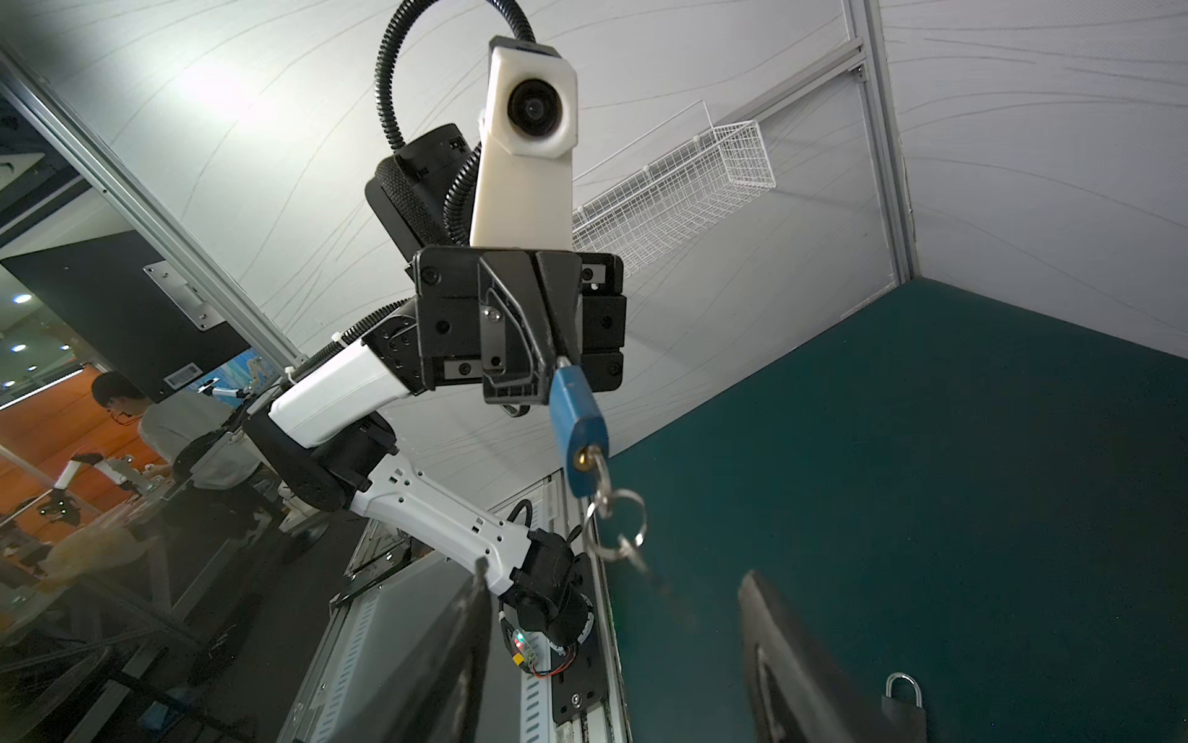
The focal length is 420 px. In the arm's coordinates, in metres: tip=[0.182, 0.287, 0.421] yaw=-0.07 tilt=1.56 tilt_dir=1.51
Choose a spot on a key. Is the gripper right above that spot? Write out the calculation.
Key: pixel (601, 482)
Spot straight below the gripper: below the picture
Error right in the picture ≈ 0.001 m
Error up in the picture ≈ 0.024 m
Picture right, in the arm's axes = (cos(yaw), sin(yaw)) = (cos(-0.07), sin(-0.07)) = (0.998, -0.070)
Picture up, in the arm's axes = (-sin(yaw), cos(yaw)) = (0.070, 0.998)
Move = error right · picture right + error up · picture up = 0.001 · (0.998, -0.070) + 0.024 · (0.070, 0.998) = (0.003, 0.024) m
Goal = tip + move = (0.182, 0.287) + (0.003, 0.024) = (0.185, 0.311) m
Distance to move = √(0.003² + 0.024²) = 0.024 m
Lined up (within 0.02 m)? 0.024 ≥ 0.02, so no
